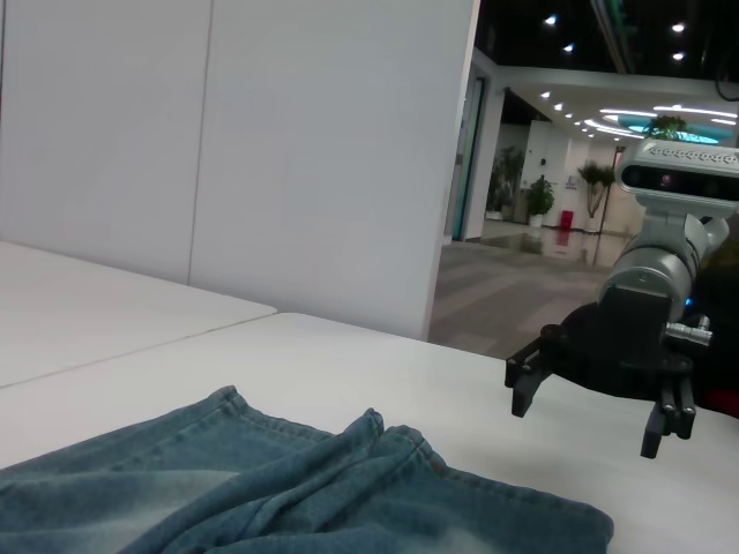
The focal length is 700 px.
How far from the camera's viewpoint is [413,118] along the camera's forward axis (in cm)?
93.3

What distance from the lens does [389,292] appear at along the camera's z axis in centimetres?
97.6

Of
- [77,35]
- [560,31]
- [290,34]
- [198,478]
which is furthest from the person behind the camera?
[560,31]

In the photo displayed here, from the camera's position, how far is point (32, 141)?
1177 millimetres

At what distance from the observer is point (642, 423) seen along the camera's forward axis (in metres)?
0.71

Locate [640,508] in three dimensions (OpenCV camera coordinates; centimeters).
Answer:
(20.2, 16.6, 51.6)

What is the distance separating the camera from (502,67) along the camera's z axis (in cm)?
625.1

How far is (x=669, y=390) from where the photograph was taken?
1.395 feet

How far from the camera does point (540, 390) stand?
2.545ft

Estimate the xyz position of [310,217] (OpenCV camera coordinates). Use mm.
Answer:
(-74, -91, 1008)

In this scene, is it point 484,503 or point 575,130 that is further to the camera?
point 575,130

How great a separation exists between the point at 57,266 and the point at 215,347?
1.530ft

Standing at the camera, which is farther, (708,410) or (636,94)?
(636,94)

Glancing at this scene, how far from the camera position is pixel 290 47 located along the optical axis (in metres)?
0.99

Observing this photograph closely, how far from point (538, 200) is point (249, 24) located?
5.38 metres

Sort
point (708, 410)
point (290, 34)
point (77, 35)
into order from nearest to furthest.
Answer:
point (708, 410) < point (290, 34) < point (77, 35)

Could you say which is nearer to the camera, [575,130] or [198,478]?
[198,478]

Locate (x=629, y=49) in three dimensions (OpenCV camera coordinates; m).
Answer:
(2.244, -1.947, 5.951)

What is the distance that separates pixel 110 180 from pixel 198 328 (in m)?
0.41

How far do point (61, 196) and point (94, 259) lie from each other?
118mm

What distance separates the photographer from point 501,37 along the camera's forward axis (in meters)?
6.19

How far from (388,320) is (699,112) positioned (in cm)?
586.9

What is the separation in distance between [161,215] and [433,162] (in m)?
0.45
